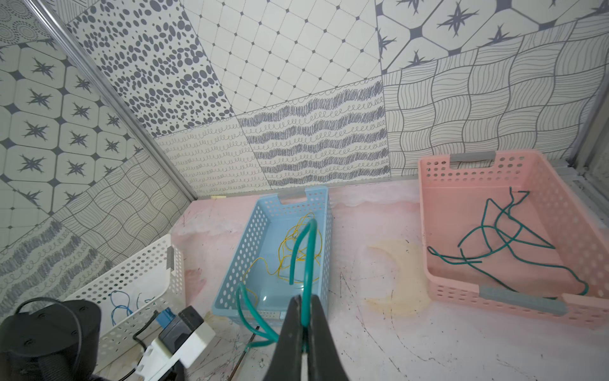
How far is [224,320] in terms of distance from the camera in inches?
18.07

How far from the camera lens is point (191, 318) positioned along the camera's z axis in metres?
0.232

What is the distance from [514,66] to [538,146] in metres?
0.204

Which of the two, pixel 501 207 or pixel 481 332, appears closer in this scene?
pixel 481 332

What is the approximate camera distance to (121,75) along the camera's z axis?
64.6 centimetres

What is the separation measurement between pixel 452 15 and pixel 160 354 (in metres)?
0.648

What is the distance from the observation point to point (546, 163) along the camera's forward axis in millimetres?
384

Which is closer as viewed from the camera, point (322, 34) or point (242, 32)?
point (322, 34)

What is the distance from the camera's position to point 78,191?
60.3cm

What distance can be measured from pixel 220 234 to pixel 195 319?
46.0 centimetres

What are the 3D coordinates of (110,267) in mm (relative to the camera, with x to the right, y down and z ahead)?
(-588, 232, 653)

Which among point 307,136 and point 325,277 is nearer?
point 325,277

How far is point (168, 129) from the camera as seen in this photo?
735mm

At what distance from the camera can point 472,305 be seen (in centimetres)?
33.6

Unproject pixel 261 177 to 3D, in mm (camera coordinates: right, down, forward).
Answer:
(-144, -30, 764)

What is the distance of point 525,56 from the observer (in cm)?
40.4

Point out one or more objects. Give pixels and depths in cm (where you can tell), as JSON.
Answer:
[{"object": "green cable", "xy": [311, 237]}, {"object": "pink basket", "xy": [462, 172], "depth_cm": 48.3}]

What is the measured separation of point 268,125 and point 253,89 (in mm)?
99
